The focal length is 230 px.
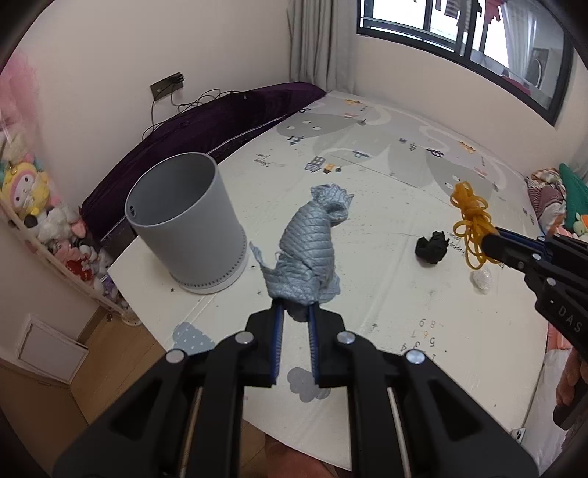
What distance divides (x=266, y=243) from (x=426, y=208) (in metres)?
0.559

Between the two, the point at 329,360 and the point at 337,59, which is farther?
the point at 337,59

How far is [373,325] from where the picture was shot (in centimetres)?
49.8

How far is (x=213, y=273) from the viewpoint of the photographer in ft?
1.630

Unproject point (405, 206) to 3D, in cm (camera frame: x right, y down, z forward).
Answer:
(37.3, -10.6, 69.8)

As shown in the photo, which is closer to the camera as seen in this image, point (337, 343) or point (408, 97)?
point (337, 343)

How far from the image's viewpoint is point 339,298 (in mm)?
542

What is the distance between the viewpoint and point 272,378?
67 mm

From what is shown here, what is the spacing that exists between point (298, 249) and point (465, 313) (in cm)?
65.5

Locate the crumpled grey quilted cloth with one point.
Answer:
(308, 256)

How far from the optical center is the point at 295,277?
0.100 m

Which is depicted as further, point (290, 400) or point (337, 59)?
point (337, 59)

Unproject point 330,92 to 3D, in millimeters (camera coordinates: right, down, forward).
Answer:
(244, -1033, 1350)

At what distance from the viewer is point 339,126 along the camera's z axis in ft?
3.365

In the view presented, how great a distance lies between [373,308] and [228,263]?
0.372 meters

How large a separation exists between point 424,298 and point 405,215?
0.283 meters

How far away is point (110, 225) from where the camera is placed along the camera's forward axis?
2.065ft

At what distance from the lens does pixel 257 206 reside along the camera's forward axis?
0.721 meters

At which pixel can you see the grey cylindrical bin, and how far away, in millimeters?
(191,235), 385 millimeters
